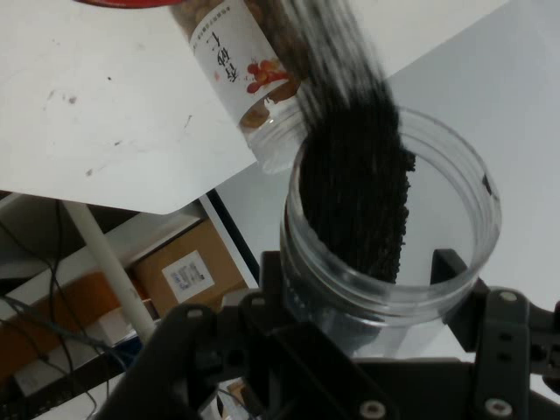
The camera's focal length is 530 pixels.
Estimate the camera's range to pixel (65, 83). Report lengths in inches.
The camera is 13.7 inches from pixel (65, 83).
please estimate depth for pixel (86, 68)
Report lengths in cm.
I'd estimate 34.6 centimetres.
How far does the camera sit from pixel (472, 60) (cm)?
I'd say 79.3 centimetres.
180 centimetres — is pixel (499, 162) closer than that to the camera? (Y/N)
Y
